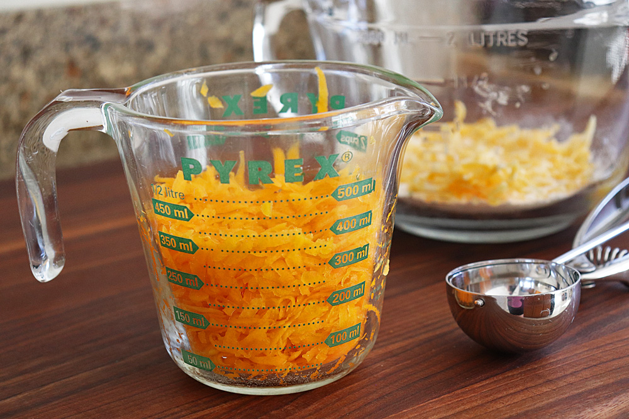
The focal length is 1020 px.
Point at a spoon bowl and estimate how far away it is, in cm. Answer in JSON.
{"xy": [514, 301], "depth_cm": 41.9}
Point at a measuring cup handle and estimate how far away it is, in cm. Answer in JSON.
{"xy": [44, 172], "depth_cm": 42.0}
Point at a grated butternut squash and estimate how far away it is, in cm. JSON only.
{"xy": [271, 269], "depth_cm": 39.4}
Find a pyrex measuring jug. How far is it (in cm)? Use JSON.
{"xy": [246, 209], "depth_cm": 39.1}
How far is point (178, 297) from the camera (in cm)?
41.0
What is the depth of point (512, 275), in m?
0.46
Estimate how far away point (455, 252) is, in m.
0.54
